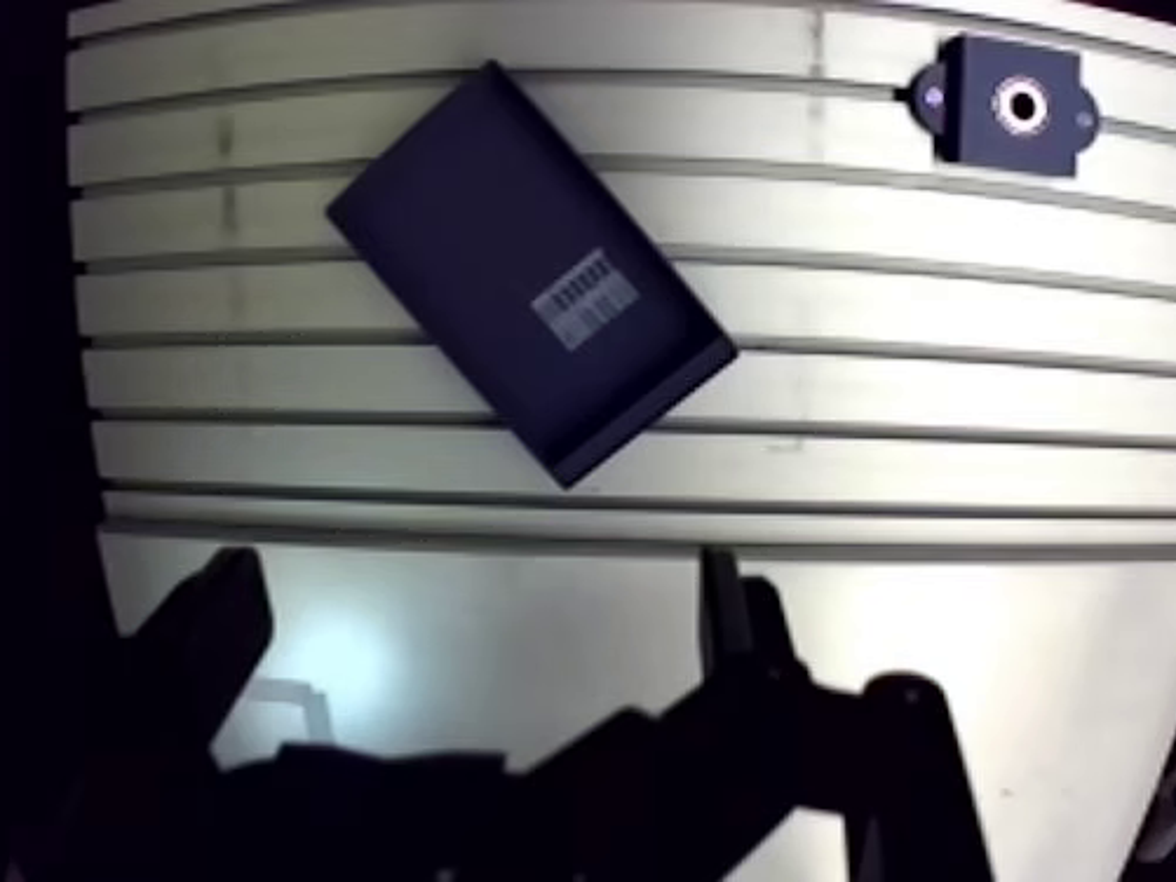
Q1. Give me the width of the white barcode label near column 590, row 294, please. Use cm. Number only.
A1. 4.8

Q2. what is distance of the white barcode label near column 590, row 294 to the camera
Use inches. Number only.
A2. 19.6

